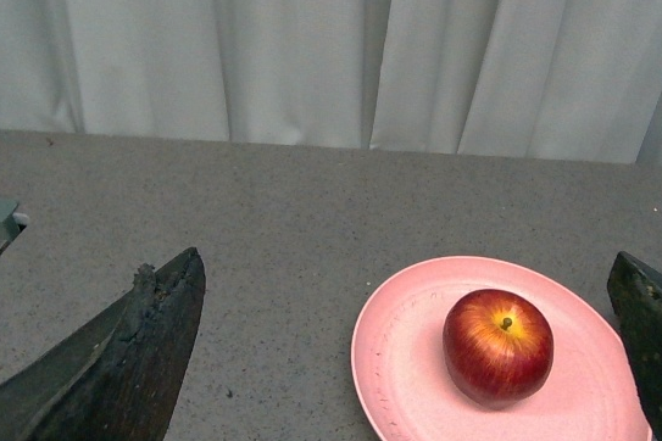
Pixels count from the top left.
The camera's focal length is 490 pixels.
Suppose two copies of the apple slid sideways at the same speed in opposite directions. Which way, right or left, is the one that exits the photo last going? Left.
To drop the plate at <584, 417> out of the shot soonest, which way should the camera pan, left or right? Left.
